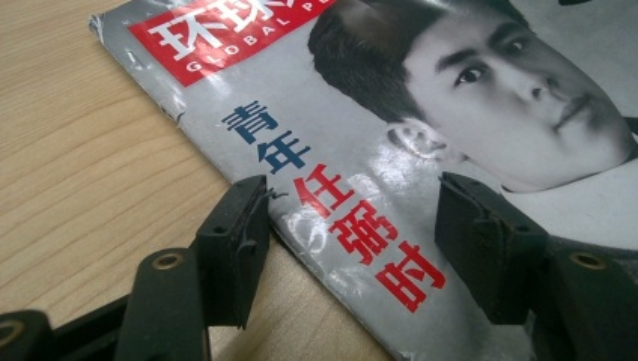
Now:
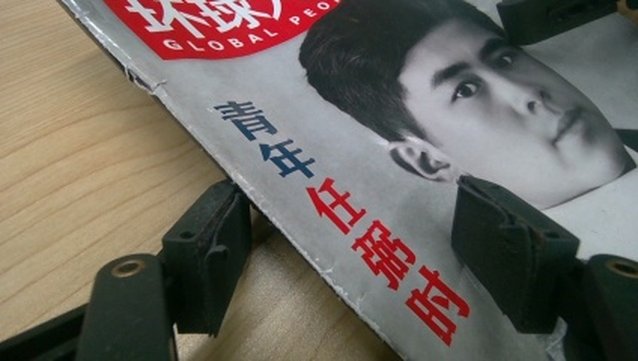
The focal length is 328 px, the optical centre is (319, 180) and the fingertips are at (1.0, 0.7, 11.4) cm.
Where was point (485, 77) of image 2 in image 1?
[491, 64]
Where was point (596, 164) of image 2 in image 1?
[599, 151]
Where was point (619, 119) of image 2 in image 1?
[630, 107]
